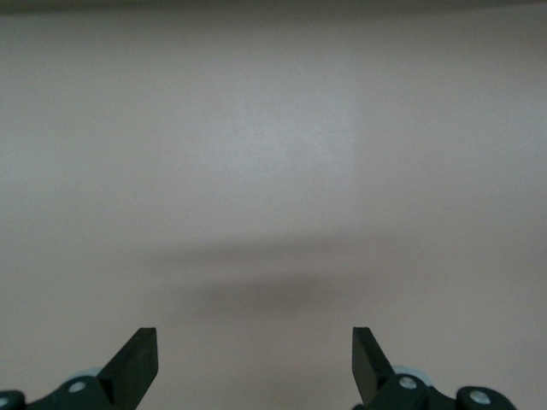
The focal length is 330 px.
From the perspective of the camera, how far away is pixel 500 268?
0.560 metres

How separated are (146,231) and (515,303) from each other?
639 millimetres

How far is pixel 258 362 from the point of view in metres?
0.565

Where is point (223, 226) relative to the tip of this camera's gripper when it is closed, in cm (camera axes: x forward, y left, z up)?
(38.3, 7.6, 3.2)

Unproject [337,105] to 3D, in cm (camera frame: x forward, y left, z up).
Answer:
(53.6, -9.9, 16.7)

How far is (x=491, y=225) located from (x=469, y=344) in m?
0.209

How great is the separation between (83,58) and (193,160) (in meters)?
0.237

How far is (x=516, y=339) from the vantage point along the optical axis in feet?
1.869

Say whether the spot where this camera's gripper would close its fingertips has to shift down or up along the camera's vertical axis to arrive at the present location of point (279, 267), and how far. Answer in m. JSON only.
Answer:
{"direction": "down", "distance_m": 0.036}

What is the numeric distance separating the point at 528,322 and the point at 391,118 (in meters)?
0.426

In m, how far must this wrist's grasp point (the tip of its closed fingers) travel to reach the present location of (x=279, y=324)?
0.418

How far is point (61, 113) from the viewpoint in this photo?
0.529m

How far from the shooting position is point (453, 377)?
57.2 cm

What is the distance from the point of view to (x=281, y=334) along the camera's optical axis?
0.562 metres

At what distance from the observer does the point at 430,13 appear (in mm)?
527

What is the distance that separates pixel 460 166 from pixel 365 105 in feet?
0.617

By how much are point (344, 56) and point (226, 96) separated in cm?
20.0

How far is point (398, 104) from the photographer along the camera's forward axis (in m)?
0.537

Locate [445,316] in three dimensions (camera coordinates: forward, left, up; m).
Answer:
(0.565, -0.291, -0.185)

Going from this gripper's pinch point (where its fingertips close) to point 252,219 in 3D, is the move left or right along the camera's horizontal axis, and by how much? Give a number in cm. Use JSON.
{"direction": "left", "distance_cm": 2.9}

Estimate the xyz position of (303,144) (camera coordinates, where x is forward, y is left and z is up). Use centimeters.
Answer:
(53.9, -4.5, 10.4)

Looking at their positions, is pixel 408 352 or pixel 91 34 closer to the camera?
pixel 91 34

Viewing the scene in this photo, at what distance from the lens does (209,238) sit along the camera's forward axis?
54.8 cm
